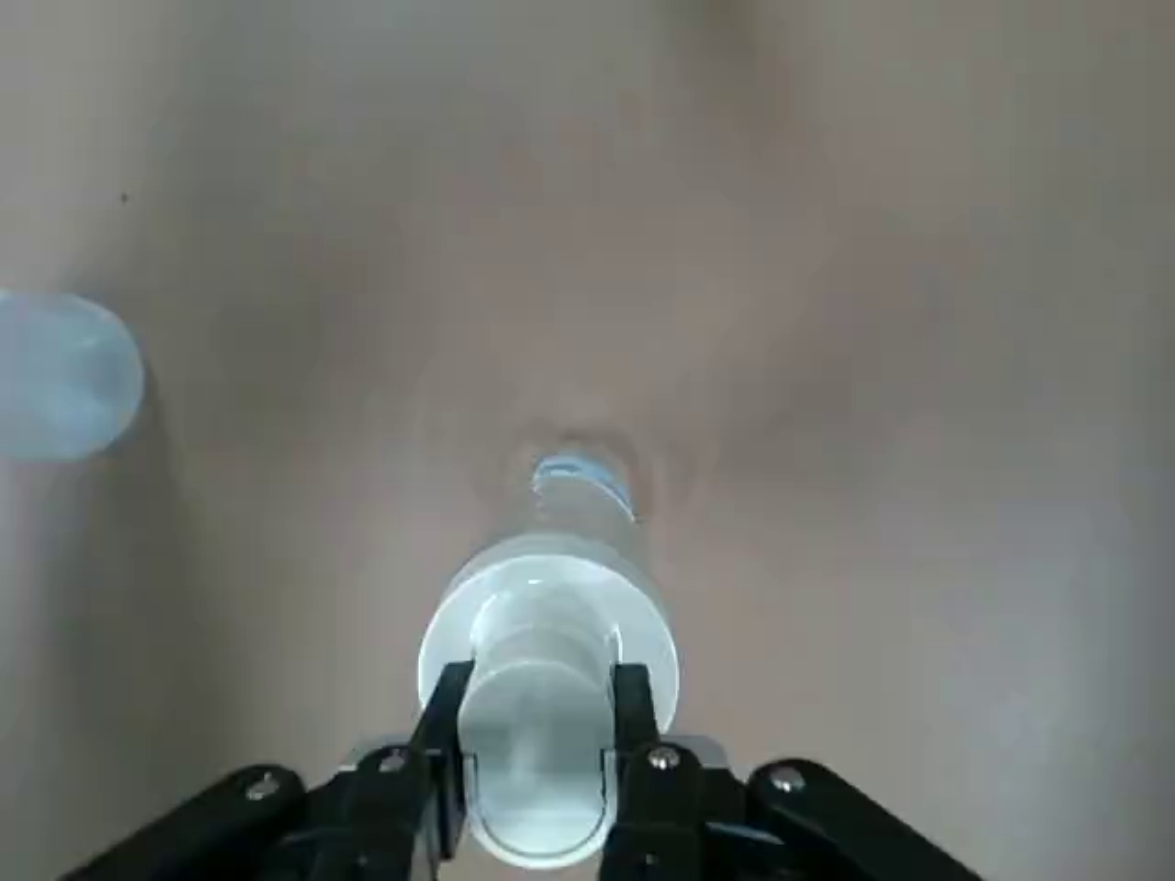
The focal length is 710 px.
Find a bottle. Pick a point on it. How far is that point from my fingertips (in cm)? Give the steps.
Where the fingertips would meet: at (550, 692), depth ~ 15.6 cm
Bottle: at (70, 366), depth ~ 33.7 cm
Ahead = object depth - fingertip depth = 33.7 - 15.6 = 18.1 cm
Right of the fingertips ~ -24.0 cm
Down from the fingertips ~ -9.2 cm
Distance = sqrt(ahead**2 + right**2 + down**2) = sqrt(18.1**2 + (-24.0)**2 + (-9.2)**2) = 31.4 cm
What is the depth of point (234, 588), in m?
0.397
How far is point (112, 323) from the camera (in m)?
0.383
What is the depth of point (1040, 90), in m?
0.382
